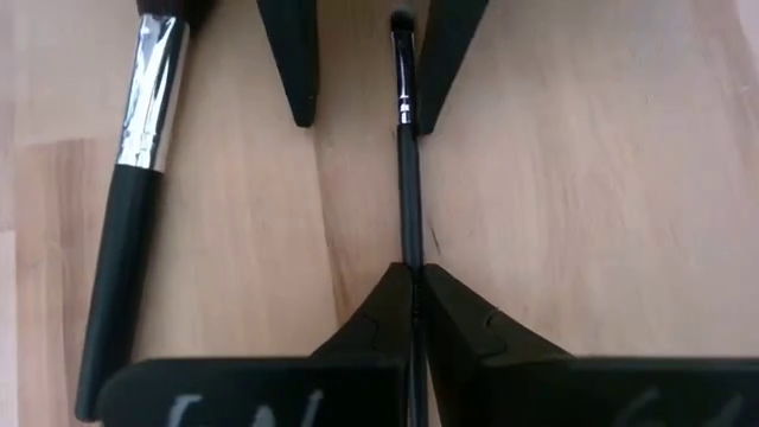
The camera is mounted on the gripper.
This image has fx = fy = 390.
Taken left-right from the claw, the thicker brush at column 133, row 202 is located 7.0cm to the left.
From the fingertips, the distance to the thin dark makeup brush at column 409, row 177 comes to 3.2cm.
